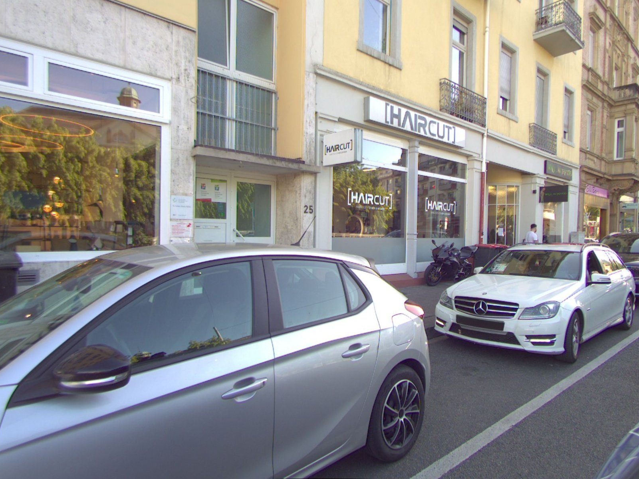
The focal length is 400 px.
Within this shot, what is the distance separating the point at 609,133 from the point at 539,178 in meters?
9.53

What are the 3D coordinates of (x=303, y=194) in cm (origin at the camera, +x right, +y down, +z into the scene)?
(-32, -84, 771)

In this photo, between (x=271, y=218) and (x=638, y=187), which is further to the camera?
(x=638, y=187)

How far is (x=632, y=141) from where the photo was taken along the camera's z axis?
2036 cm

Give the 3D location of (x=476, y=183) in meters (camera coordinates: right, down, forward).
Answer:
(4.78, -1.66, 12.00)

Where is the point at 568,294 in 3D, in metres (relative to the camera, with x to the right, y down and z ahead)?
(3.07, 0.66, 4.88)

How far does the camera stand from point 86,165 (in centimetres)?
1117

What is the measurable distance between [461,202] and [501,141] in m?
2.78

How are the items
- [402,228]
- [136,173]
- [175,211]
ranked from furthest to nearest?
[402,228] > [136,173] > [175,211]

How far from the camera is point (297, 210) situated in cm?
780

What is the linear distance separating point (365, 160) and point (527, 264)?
405cm

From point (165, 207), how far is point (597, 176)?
21097 mm

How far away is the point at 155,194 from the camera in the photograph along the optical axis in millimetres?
6477

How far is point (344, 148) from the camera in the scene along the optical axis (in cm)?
749

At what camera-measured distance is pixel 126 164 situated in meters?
8.09

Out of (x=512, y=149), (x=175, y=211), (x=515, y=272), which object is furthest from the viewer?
(x=512, y=149)

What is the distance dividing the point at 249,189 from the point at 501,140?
339 inches

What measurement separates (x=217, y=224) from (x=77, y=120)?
2.70m

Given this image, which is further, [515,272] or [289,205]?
[289,205]

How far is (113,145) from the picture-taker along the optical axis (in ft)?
29.3

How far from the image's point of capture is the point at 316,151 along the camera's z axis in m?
7.98

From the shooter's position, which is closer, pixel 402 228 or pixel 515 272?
pixel 515 272

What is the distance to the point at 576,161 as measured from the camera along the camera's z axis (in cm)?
1734
